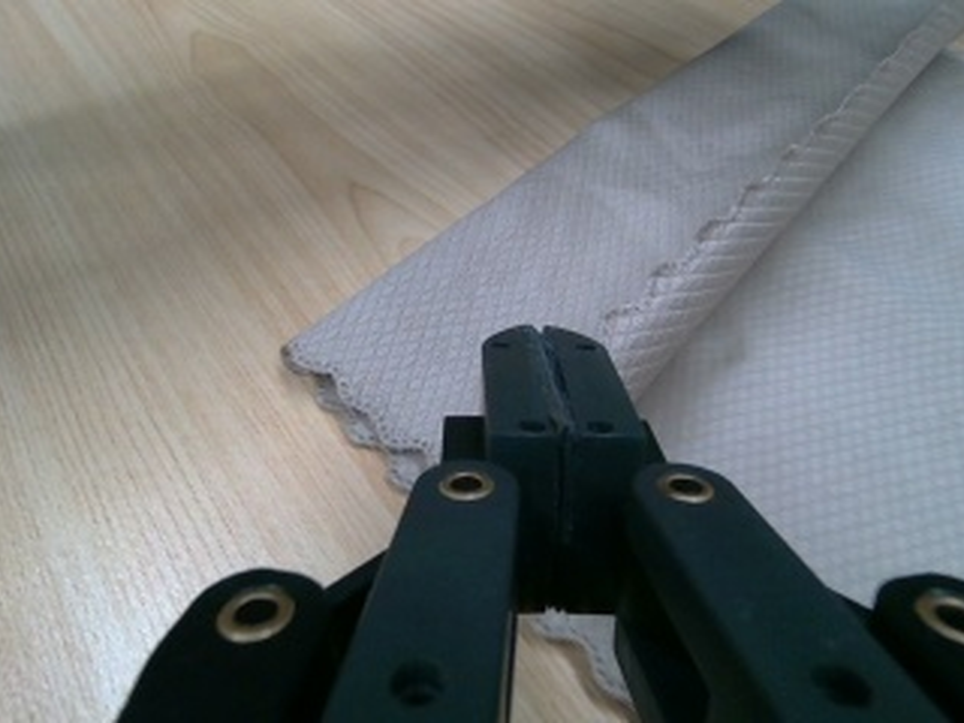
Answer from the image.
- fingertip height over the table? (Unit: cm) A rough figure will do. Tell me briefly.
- The fingertips are 3 cm off the table.
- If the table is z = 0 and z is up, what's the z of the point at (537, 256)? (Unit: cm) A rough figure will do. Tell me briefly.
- The point at (537, 256) is 0 cm above the table.
